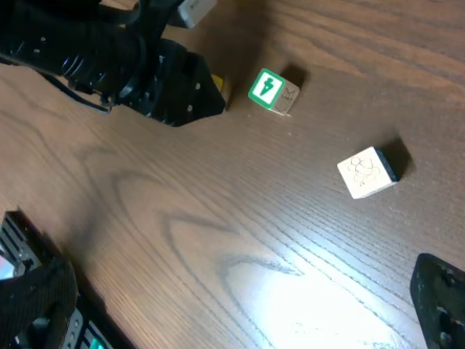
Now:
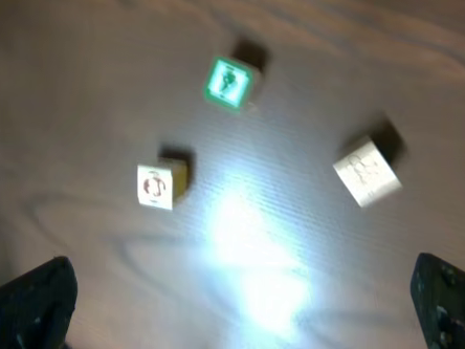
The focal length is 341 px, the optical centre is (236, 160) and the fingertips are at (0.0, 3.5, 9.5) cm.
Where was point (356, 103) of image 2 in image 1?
[371, 117]
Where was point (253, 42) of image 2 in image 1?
[298, 65]
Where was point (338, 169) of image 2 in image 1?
[341, 167]
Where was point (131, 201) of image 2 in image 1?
[184, 184]
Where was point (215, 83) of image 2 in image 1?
[257, 88]
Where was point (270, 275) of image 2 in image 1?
[273, 267]
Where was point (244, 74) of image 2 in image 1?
[280, 84]
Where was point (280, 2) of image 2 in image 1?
[322, 36]
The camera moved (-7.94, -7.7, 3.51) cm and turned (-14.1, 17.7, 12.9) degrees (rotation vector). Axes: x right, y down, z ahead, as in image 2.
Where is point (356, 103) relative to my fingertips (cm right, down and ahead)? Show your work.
Match in image 1: (371, 117)
Lens distortion: small
With the camera's turn undone = (371, 117) rotated by (14.1, -17.7, -12.9) degrees = (243, 15)
Disparity in x = 243 - 356 = -113 px
Pixels from centre = 243 - 236 = 7 px
Depth = (focal length * move right - pixels from centre * move ahead) / disparity = (341 * (-7.94) - 7 * 3.51) / (-113) = (-2707.54 - 24.57) / (-113) = -2732.11 / (-113) = 24.2 cm
Right of the camera = (x - centre x) * depth / focal length = (356 - 236) * 24.2 / 341 = 8.5 cm
Down from the camera = (y - centre y) * depth / focal length = (103 - 160) * 24.2 / 341 = -4.0 cm
Offset = (right, down, depth) - fingertips = (8.5, -4.0, 24.2) - (0.0, 3.5, 9.5) = (8.5, -7.5, 14.7) cm
If I closed now, would that point be between the fingertips? no
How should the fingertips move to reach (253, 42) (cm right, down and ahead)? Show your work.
Match in image 1: (298, 65)
Lens distortion: small
With the camera's turn undone = (298, 65) rotated by (14.1, -17.7, -12.9) degrees = (157, -35)
Disparity in x = 157 - 253 = -96 px
Pixels from centre = 157 - 236 = -79 px
Depth = (focal length * move right - pixels from centre * move ahead) / disparity = (341 * (-7.94) - (-79) * 3.51) / (-96) = (-2707.54 - (-277.29)) / (-96) = -2430.25 / (-96) = 25.3 cm
Right of the camera = (x - centre x) * depth / focal length = (253 - 236) * 25.3 / 341 = 1.3 cm
Down from the camera = (y - centre y) * depth / focal length = (42 - 160) * 25.3 / 341 = -8.8 cm
Offset = (right, down, depth) - fingertips = (1.3, -8.8, 25.3) - (0.0, 3.5, 9.5) = (1.3, -12.3, 15.8) cm
If I closed now, would that point be between the fingertips? no
